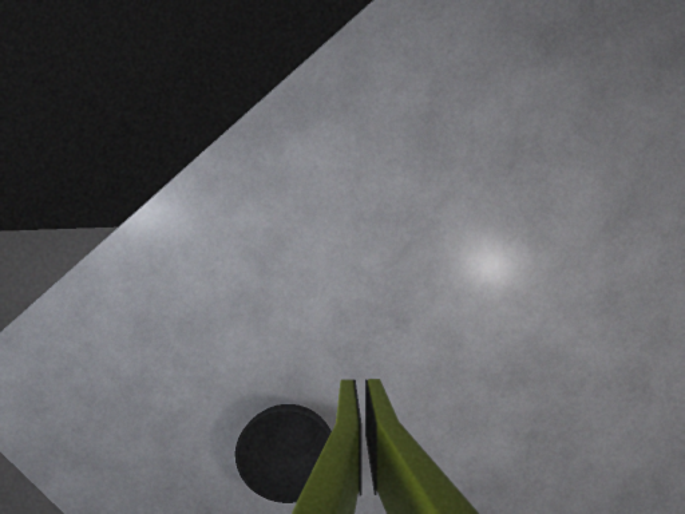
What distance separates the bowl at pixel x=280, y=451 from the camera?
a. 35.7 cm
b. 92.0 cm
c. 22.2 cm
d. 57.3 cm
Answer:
a
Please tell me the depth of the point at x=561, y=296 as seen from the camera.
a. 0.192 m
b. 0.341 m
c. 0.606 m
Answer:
b
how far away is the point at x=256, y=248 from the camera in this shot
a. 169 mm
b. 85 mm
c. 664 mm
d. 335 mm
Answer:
d
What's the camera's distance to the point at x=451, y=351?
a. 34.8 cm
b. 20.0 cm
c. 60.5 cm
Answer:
a
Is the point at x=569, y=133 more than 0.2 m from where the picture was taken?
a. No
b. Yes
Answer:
b
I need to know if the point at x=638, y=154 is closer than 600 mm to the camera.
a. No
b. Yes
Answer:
b
